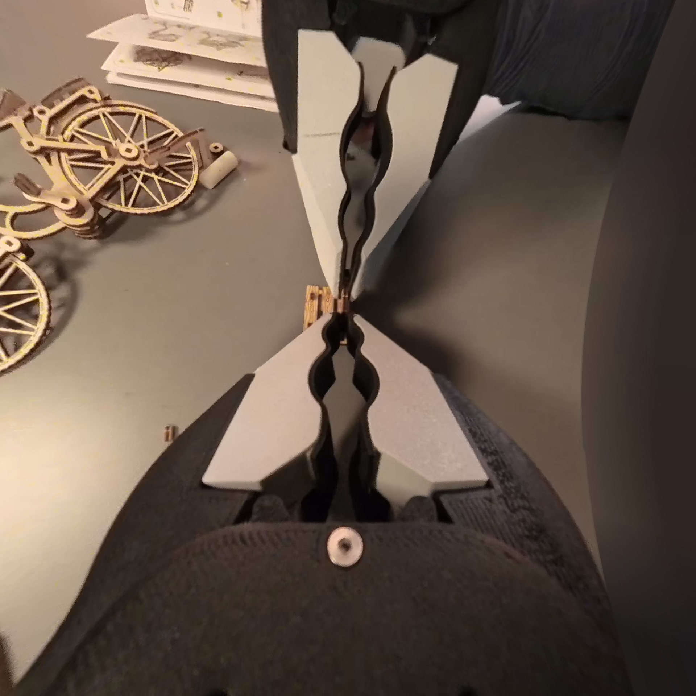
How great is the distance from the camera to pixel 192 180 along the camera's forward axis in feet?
0.574

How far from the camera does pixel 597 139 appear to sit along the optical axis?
0.822ft

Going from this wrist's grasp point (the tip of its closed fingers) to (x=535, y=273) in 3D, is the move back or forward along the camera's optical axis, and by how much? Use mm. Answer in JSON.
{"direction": "forward", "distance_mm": 40}

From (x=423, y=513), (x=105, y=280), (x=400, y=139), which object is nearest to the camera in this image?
(x=423, y=513)

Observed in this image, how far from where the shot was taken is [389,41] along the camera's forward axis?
12.5 cm

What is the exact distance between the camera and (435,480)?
65mm

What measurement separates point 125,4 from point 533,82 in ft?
1.137

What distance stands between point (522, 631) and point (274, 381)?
7.6 centimetres

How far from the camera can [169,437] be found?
13.5 cm

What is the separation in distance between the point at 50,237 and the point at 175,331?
9.6 centimetres

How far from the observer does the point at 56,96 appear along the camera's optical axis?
15.9cm

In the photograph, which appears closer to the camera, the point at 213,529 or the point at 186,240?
the point at 213,529

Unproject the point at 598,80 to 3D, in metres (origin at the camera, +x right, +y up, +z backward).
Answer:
(0.189, 0.202, -0.221)

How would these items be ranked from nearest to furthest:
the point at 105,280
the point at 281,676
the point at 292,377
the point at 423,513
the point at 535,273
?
the point at 281,676 < the point at 423,513 < the point at 292,377 < the point at 105,280 < the point at 535,273

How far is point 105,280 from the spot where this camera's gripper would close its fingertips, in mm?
136

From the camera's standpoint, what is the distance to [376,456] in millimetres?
71

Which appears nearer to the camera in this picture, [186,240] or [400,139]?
[400,139]

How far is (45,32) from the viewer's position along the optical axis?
0.228 m

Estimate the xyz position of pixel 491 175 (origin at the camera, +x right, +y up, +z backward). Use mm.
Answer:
(109, 131, -222)

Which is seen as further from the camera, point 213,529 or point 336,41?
point 336,41

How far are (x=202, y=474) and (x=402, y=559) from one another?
4.5 cm

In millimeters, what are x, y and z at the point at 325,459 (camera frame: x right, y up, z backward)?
(-10, -52, -137)

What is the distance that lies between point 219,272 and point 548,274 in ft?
0.685

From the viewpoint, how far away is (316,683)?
37 mm

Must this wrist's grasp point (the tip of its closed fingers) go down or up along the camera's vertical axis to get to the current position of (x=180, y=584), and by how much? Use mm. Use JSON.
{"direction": "down", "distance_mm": 52}

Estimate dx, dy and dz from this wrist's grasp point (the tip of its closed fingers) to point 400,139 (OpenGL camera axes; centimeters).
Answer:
(2.2, 7.3, 2.9)
